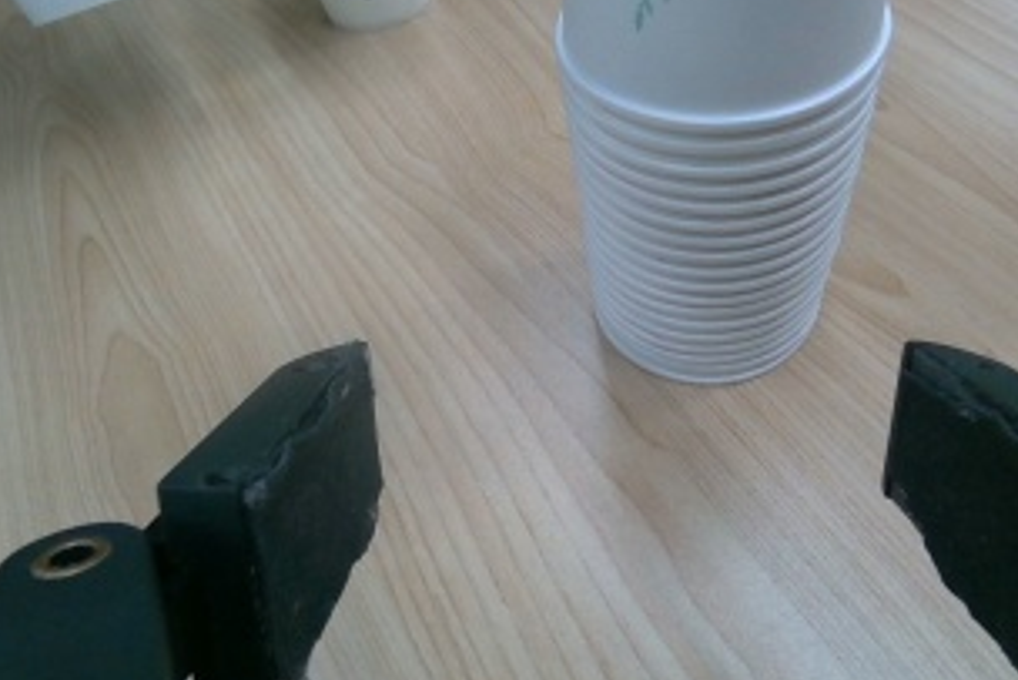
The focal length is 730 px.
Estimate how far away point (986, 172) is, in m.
0.25
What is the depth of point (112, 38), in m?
0.38
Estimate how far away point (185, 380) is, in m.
0.24
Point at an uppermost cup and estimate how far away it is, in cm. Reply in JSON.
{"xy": [711, 31], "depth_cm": 13.0}
